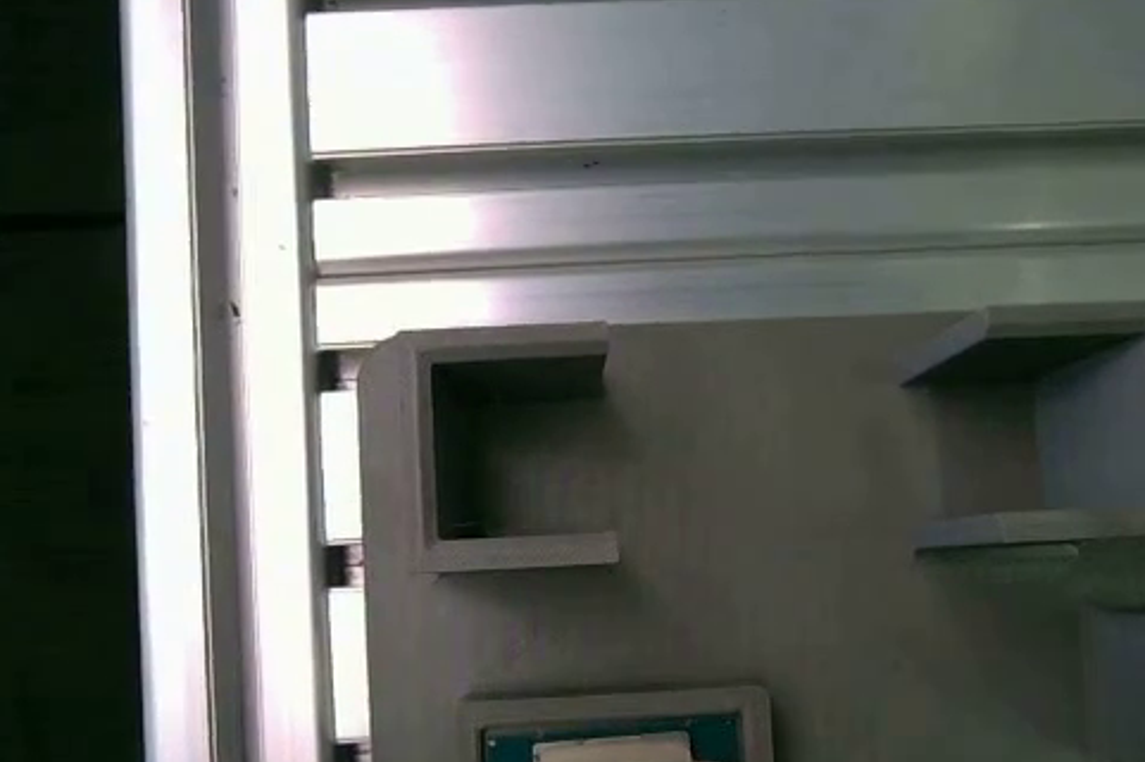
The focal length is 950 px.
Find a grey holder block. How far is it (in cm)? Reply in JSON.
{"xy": [1067, 436], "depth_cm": 17.7}
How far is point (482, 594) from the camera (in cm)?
18.6
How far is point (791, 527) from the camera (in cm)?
18.7
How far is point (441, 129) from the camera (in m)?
0.20
